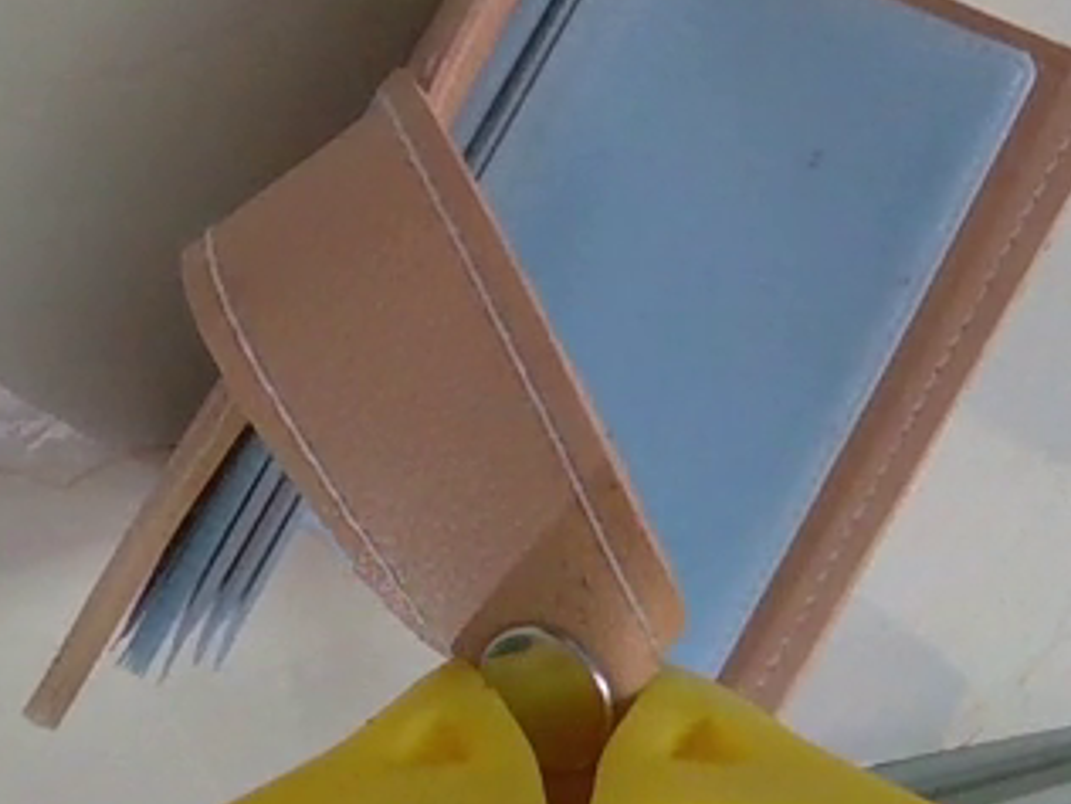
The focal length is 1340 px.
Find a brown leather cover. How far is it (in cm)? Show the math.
Position in the image: (364, 307)
Endpoints: (307, 494), (565, 357)
Size in the image = √((565 - 307)² + (494 - 357)²) = 292 px
True size ≈ 1.9 cm
Distance = focal length · true size / size in the image = 1340 · 1.9 / 292 = 8.7 cm
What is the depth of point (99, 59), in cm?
14.9
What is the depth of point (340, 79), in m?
0.170
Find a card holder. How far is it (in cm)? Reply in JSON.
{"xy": [486, 283], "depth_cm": 8.9}
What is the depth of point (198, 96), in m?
0.159
